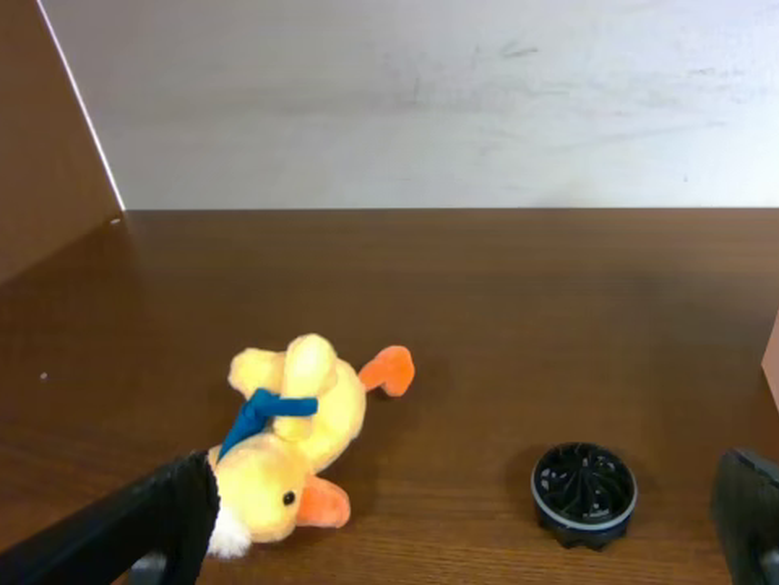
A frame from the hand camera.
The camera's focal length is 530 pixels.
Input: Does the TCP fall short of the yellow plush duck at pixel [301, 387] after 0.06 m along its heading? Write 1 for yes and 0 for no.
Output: 1
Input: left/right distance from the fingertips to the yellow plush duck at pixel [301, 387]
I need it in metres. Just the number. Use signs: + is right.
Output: -0.088
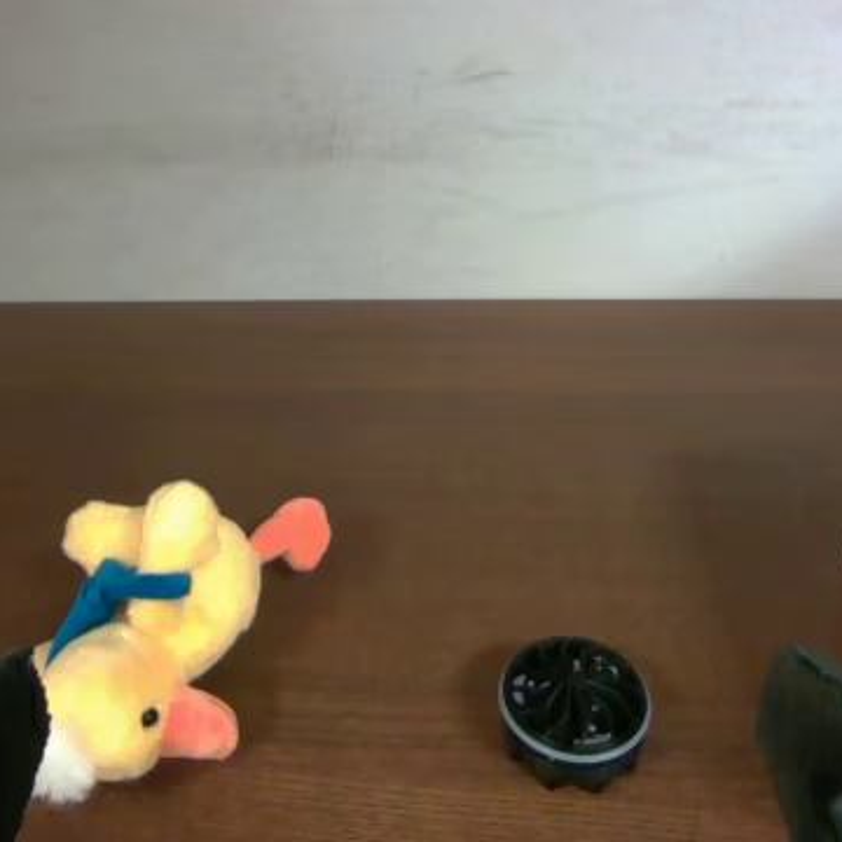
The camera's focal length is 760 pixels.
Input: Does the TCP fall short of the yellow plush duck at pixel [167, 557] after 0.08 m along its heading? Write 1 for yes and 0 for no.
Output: 1
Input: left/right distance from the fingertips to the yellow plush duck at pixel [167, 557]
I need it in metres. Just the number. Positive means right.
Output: -0.088
